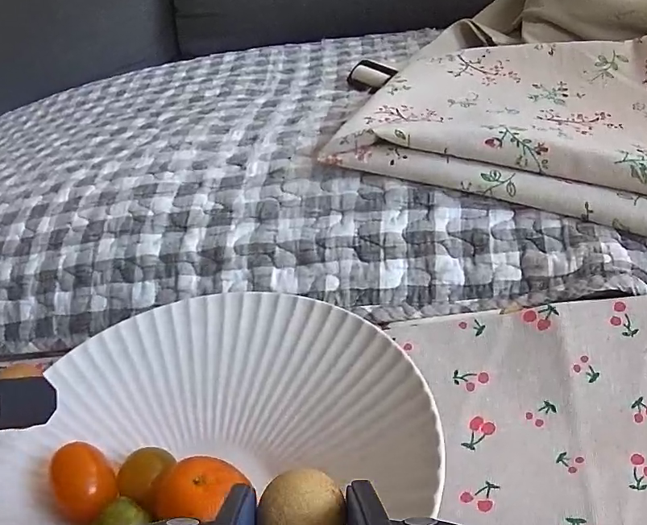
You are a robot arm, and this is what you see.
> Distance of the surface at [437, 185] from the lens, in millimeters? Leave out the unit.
357
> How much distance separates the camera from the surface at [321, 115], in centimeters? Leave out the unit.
48.8
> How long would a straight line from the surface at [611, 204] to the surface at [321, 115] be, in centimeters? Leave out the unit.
25.5
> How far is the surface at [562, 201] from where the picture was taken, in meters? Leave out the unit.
0.320
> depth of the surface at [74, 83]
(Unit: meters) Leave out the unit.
0.842
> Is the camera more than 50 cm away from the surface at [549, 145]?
No
